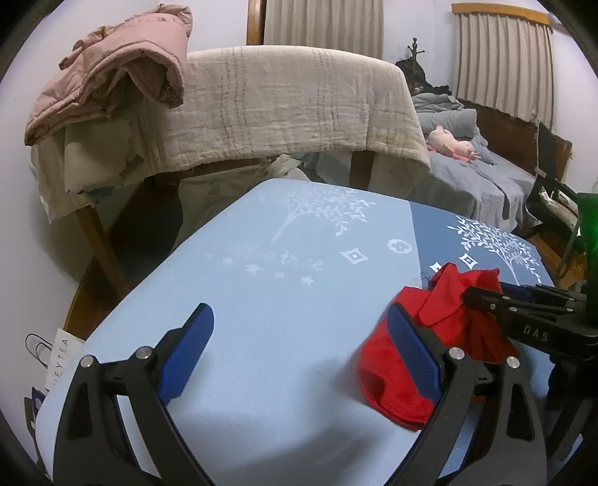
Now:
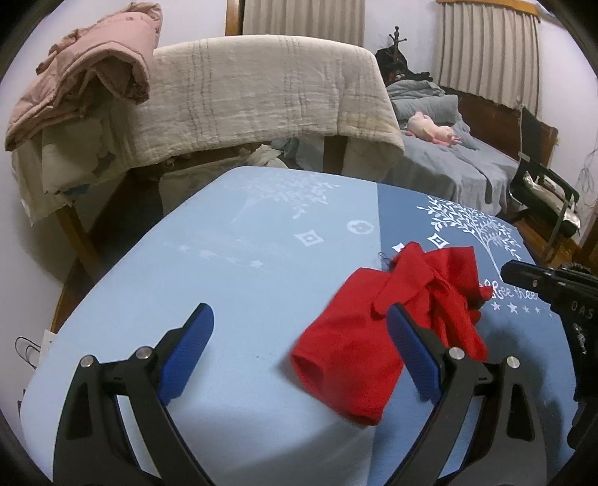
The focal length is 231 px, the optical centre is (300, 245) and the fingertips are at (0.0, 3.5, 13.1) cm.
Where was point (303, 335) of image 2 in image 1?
[364, 350]
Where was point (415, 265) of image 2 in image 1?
[452, 285]
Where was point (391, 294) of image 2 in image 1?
[431, 311]
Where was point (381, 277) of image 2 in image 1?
[423, 296]
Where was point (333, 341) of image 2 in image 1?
[389, 355]
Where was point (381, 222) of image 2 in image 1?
[418, 241]
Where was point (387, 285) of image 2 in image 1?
[427, 302]
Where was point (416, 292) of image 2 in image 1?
[453, 310]
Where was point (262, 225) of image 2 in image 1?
[307, 242]
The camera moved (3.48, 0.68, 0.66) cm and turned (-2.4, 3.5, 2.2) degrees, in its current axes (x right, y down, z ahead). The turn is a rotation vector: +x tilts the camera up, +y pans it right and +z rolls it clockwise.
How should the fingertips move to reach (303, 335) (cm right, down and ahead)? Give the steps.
Match in image 1: (364, 350)
Lens distortion: too large to triangulate
Depth by eye ≈ 14.4 cm
Right of the camera ≈ 0.2 cm
Down from the camera ≈ 5.9 cm
From the fingertips = (right, down, depth) - fingertips = (0.2, 5.9, 14.4) - (0.0, 3.5, 13.1) = (0.2, 2.4, 1.3) cm
If I closed now, would that point be between the fingertips? no
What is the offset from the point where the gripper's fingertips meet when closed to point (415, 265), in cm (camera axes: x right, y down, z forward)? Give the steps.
Match in image 1: (452, 285)
Lens distortion: too large to triangulate
Depth by eye ≈ 17.8 cm
Right of the camera ≈ 9.7 cm
Down from the camera ≈ 1.7 cm
From the fingertips = (right, down, depth) - fingertips = (9.7, 1.7, 17.8) - (0.0, 3.5, 13.1) = (9.7, -1.8, 4.7) cm
If I closed now, would that point be between the fingertips? no
